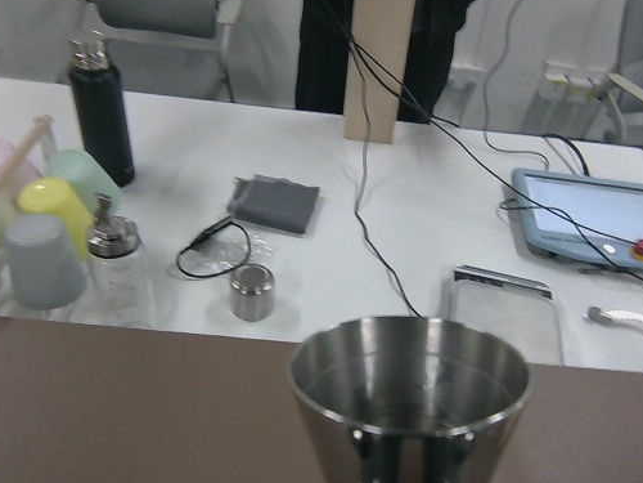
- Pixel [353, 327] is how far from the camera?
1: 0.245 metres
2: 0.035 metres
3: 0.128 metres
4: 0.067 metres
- 1
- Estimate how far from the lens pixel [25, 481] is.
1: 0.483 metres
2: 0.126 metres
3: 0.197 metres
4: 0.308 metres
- 1
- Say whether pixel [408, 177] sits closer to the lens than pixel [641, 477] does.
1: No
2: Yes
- 1
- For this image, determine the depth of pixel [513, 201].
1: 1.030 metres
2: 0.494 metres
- 1
